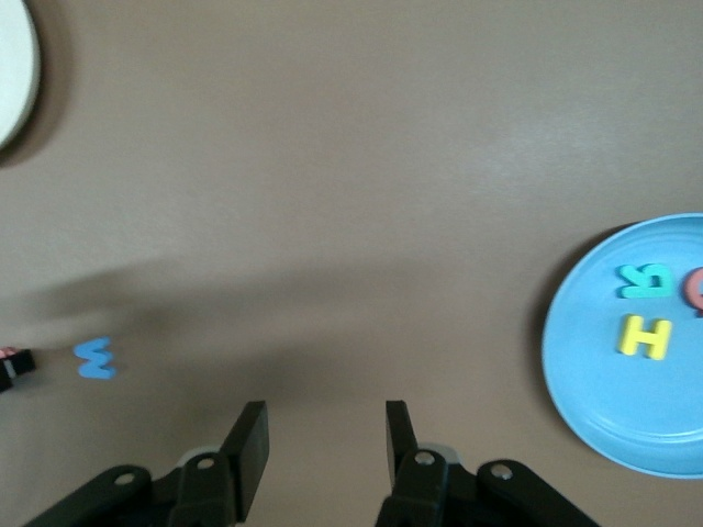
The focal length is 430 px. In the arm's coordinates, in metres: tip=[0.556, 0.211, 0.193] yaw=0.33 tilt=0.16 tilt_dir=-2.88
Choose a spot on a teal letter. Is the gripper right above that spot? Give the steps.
Teal letter: pixel (639, 281)
Spot straight below the gripper: (375, 311)
Error right in the picture ≈ 0.202 m
Error up in the picture ≈ 0.029 m
Picture right, in the arm's axes = (cos(yaw), sin(yaw)) = (cos(0.33), sin(0.33)) = (0.946, 0.324)
Picture up, in the arm's axes = (-sin(yaw), cos(yaw)) = (-0.324, 0.946)
Move = error right × picture right + error up × picture up = 0.202 × (0.946, 0.324) + 0.029 × (-0.324, 0.946) = (0.182, 0.093) m
Target = tip + move = (0.556, 0.211) + (0.182, 0.093) = (0.738, 0.304) m
Distance to move = √(0.182² + 0.093²) = 0.204 m
Lined up (within 0.02 m)? 0.204 ≥ 0.02, so no
